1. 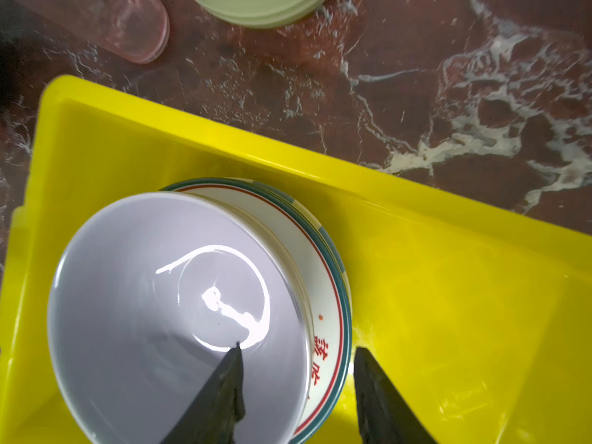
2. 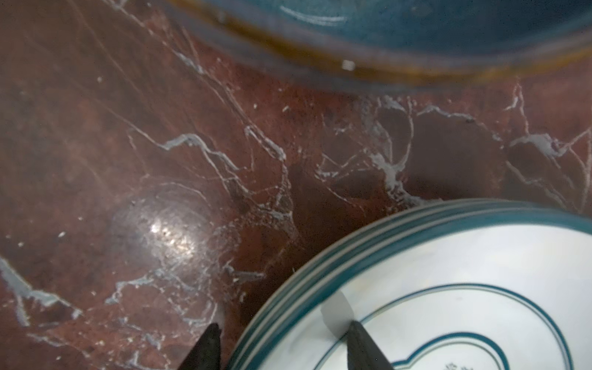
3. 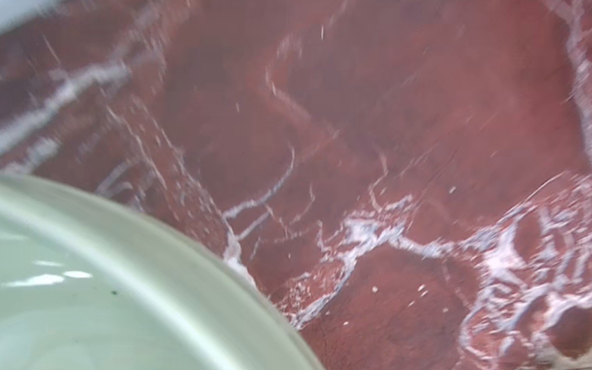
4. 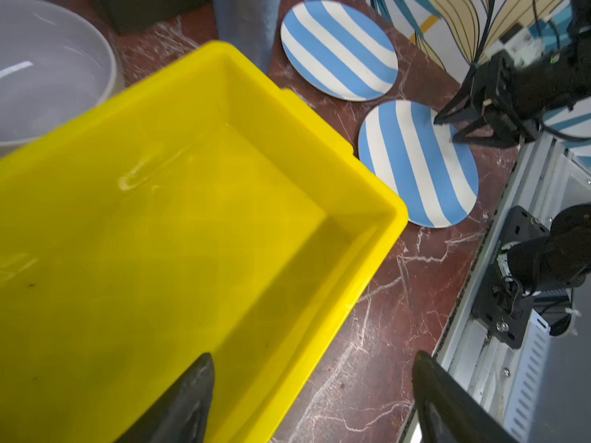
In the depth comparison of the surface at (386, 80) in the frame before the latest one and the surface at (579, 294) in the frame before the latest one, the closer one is the surface at (579, 294) in the frame before the latest one.
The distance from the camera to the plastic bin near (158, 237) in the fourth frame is 26.7 cm.
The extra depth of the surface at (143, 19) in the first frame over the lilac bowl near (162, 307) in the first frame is 4.5 cm.
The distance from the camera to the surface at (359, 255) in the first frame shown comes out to 20.8 cm.
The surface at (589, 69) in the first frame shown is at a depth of 17.5 cm.
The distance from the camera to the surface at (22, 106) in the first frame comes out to 26.6 cm.
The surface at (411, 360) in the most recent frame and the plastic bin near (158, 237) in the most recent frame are 30.6 cm apart.
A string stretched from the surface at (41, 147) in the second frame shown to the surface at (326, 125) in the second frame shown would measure 10.7 cm.
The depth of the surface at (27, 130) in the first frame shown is 26.7 cm.
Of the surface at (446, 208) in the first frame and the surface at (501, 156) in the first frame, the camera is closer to the surface at (446, 208) in the first frame.
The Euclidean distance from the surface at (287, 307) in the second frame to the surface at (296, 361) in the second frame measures 2.3 cm.
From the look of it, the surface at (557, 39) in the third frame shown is 22.1 cm from the camera.
